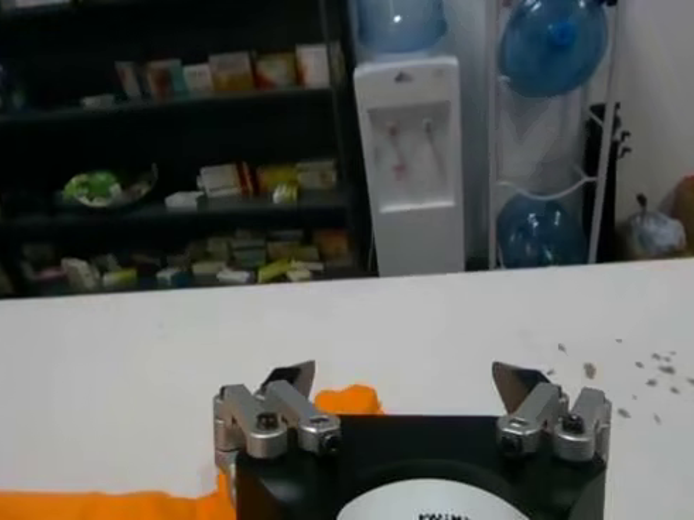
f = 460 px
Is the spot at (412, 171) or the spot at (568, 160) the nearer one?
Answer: the spot at (412, 171)
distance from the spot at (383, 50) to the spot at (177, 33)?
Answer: 0.82 m
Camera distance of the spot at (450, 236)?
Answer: 1.52 m
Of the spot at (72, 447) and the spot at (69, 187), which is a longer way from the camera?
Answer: the spot at (69, 187)
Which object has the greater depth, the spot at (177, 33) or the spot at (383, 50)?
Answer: the spot at (177, 33)
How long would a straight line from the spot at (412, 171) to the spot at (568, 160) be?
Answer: 0.68 m
